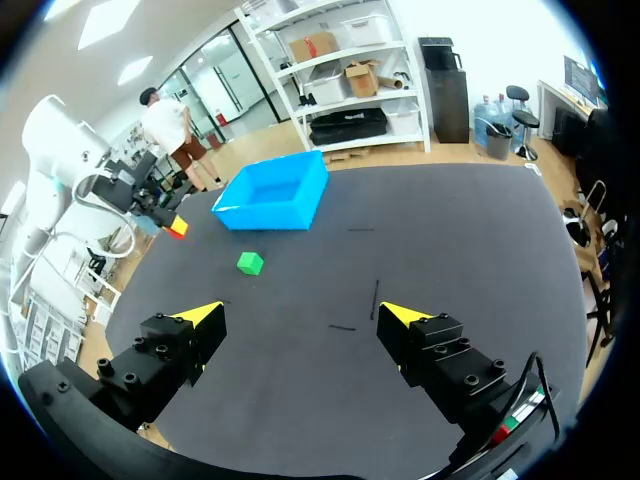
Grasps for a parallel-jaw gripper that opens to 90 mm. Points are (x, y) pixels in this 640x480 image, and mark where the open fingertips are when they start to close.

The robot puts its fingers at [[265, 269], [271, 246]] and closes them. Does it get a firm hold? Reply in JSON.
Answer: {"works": false, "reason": "slips"}

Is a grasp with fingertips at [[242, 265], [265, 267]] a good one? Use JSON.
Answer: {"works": true}

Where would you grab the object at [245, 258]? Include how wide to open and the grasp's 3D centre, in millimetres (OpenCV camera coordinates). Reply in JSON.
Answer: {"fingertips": [[244, 280], [261, 252]], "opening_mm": 64, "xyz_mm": [-102, 60, 375]}

